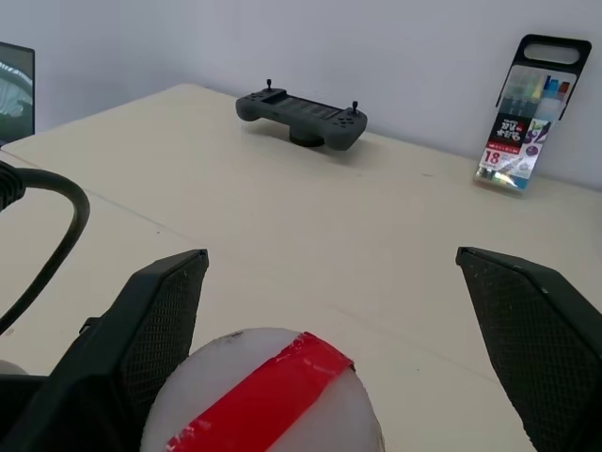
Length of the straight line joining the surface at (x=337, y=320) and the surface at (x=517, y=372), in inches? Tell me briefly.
The surface at (x=517, y=372) lies at a distance from the surface at (x=337, y=320) of about 9.7 in.
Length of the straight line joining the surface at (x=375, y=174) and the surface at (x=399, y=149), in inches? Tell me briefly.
The surface at (x=399, y=149) lies at a distance from the surface at (x=375, y=174) of about 4.1 in.
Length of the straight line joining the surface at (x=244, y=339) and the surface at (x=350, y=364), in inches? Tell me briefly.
The surface at (x=350, y=364) lies at a distance from the surface at (x=244, y=339) of about 0.8 in.
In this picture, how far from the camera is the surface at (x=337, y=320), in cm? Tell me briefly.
The range from the camera to the surface at (x=337, y=320) is 31.8 cm.
